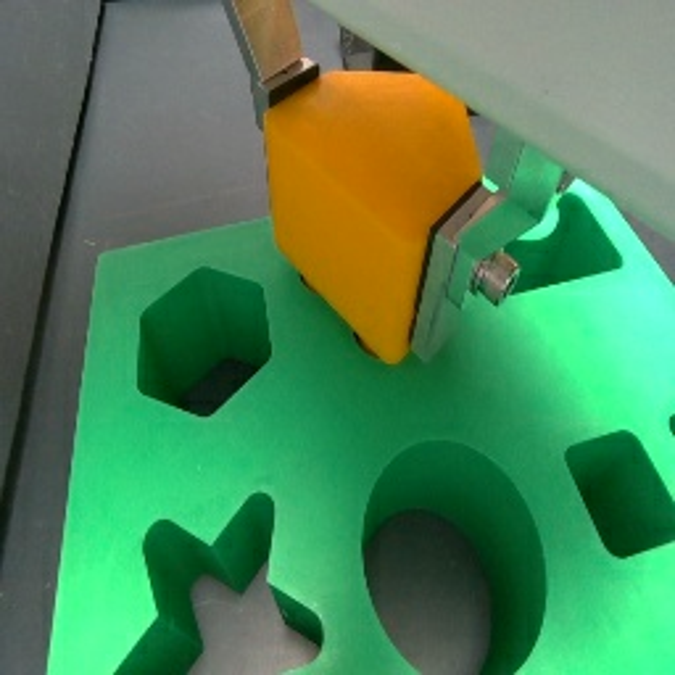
Q1. So how far away from us is the surface at (589, 470) in this picture, in centimeters?
A1. 15.0 cm

Q2. Of the surface at (639, 457) and the surface at (299, 148), which one is farther from the camera?
A2. The surface at (299, 148)

Q3. Next: the surface at (249, 317) or the surface at (312, 552), which is closer to the camera?
A3. The surface at (312, 552)

